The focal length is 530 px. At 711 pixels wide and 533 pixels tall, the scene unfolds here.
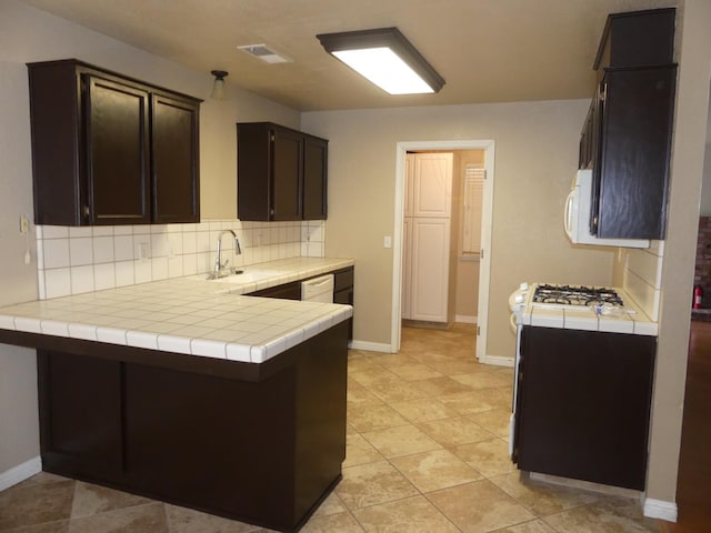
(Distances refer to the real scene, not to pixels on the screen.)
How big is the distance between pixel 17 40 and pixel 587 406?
10.8 feet

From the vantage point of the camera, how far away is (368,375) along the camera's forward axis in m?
4.59

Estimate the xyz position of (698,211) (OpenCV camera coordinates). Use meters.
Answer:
(1.50, -0.24, 2.33)

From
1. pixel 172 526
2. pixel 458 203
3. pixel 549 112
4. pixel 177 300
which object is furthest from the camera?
pixel 458 203

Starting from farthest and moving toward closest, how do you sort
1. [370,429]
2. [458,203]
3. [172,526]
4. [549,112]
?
[458,203]
[549,112]
[370,429]
[172,526]

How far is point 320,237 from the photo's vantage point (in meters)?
5.47

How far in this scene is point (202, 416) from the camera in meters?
2.42

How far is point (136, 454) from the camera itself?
2.57 meters

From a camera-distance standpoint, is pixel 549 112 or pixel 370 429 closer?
pixel 370 429

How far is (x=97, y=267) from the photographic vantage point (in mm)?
3033

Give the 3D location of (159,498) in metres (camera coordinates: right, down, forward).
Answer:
(-0.94, 1.11, 2.55)

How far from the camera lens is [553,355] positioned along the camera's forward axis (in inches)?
104

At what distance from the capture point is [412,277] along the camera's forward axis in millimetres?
6441

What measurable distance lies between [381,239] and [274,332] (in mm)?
3245

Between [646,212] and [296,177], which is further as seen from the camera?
[296,177]

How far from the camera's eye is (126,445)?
2580 millimetres

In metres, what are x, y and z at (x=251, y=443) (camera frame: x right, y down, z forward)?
(-0.45, 0.78, 2.33)

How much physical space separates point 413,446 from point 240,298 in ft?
4.51

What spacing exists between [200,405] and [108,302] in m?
0.78

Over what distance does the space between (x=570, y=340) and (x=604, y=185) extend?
76 centimetres

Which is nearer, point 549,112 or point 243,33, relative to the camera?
point 243,33

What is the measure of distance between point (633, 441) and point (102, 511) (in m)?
2.52

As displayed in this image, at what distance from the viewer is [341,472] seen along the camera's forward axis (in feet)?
9.29
